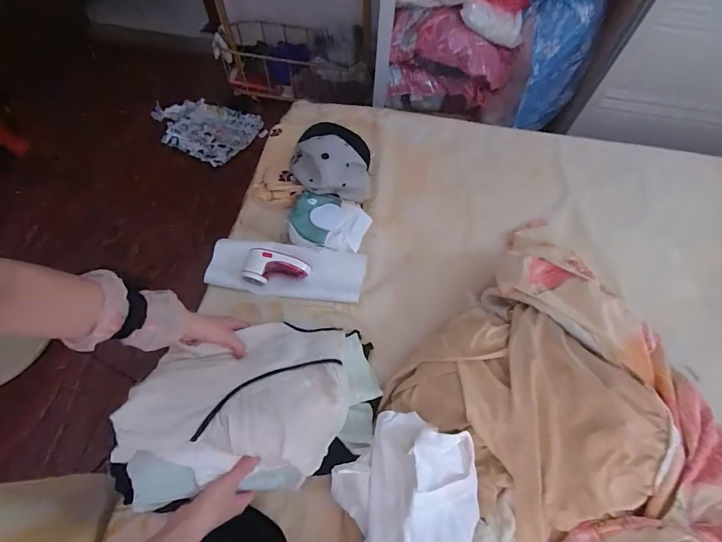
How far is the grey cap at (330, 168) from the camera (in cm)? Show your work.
Edges: (330, 122), (331, 194)
True span ≈ 17.6 cm
Apparent span = √((331 − 330)² + (194 − 122)²) = 72 px
Focal length ≈ 350 px
Depth = focal length × true span / apparent span = 350 × 17.6 / 72 = 85.6 cm
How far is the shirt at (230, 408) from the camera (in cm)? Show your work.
Edges: (131, 389), (350, 405)
True span ≈ 34.1 cm
Apparent span = √((350 − 131)² + (405 − 389)²) = 220 px
Depth = focal length × true span / apparent span = 350 × 34.1 / 220 = 54.2 cm
